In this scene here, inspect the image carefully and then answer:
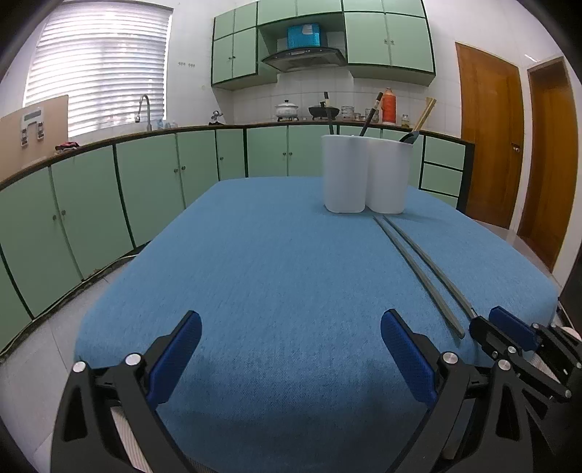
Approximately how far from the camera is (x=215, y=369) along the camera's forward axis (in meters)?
0.113

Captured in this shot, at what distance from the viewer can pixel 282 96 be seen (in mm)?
2106

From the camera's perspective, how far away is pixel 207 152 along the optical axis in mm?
1585

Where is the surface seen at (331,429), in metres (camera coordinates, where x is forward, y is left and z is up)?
(0.082, -0.020, -0.089)

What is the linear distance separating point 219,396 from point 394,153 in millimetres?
354

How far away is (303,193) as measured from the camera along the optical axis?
44.5cm

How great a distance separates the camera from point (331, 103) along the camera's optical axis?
1.953m

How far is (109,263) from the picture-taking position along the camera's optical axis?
40.14 inches

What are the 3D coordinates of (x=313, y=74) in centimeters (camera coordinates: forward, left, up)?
(186.0, -23.4, 186.5)

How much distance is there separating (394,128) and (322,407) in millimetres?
1854

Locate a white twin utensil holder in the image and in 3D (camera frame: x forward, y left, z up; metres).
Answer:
(366, 175), at (0.316, -0.114, 0.112)

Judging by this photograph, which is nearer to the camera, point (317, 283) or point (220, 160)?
point (317, 283)

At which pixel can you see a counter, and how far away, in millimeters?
[146, 175], 1132 millimeters

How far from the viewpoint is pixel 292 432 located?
0.268 ft

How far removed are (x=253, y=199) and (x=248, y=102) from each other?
2560 mm

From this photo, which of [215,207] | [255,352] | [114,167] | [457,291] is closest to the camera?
[255,352]

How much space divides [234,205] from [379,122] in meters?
1.726

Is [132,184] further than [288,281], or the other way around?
[132,184]

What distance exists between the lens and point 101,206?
2.945 ft
